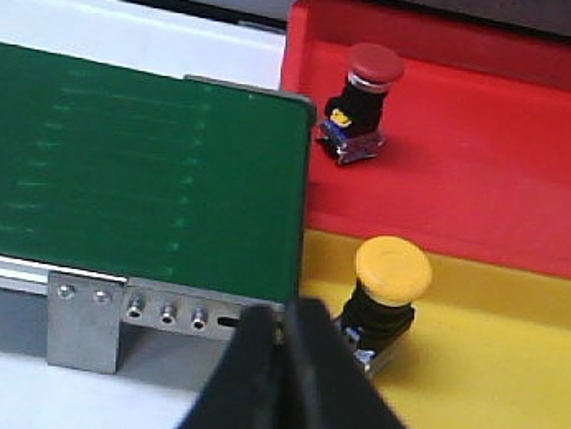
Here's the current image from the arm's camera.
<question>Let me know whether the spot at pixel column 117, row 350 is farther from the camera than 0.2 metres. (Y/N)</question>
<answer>Y</answer>
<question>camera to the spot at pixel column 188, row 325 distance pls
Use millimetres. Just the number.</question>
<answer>367</answer>
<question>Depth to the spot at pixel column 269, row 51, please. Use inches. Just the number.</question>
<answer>24.5</answer>
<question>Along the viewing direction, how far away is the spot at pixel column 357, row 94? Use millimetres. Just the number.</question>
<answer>505</answer>
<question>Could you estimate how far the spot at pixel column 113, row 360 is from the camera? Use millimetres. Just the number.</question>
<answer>396</answer>
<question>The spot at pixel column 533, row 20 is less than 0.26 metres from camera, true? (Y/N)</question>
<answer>N</answer>
